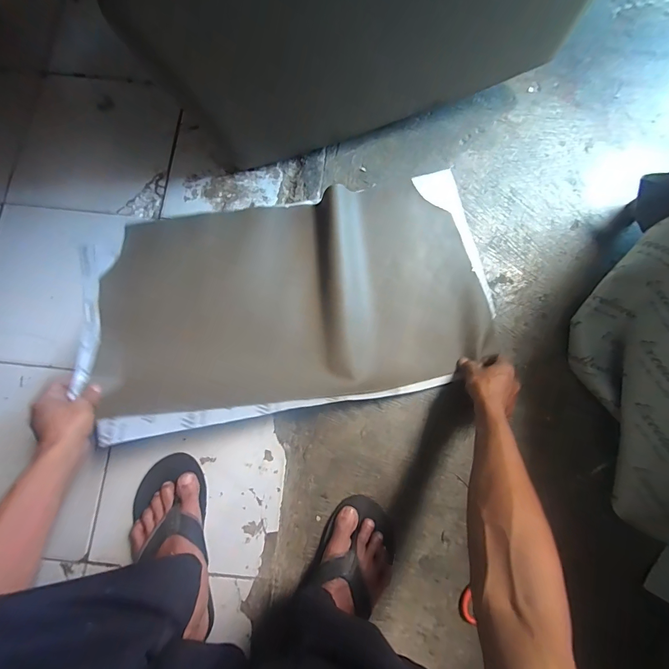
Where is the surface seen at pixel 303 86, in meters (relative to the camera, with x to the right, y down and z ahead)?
(-0.053, -0.417, 0.589)

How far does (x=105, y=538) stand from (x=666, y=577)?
881mm

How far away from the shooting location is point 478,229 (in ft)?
2.232

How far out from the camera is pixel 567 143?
71.4 centimetres

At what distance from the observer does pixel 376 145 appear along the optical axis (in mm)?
713

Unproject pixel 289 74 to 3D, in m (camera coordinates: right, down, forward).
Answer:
(-0.072, -0.417, 0.561)

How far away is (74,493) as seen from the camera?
1.854ft

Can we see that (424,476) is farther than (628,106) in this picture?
No

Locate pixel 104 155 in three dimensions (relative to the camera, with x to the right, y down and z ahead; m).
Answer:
(-0.491, -0.381, 0.747)

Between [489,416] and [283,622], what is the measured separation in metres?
0.396

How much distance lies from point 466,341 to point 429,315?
78 mm

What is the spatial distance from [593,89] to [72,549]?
130.1 centimetres

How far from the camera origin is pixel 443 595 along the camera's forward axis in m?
0.555

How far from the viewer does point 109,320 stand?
618mm

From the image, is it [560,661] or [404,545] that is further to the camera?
[404,545]

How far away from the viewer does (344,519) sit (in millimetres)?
556

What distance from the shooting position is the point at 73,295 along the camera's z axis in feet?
2.077

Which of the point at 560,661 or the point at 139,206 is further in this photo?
the point at 139,206

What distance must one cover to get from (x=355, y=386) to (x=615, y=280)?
464mm

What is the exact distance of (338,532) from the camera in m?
0.548

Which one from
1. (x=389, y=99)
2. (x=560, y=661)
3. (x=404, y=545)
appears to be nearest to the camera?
(x=560, y=661)

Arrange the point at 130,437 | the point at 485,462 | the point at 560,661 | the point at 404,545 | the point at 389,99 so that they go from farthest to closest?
the point at 389,99 > the point at 404,545 > the point at 130,437 > the point at 485,462 > the point at 560,661

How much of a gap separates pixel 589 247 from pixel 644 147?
0.248 m
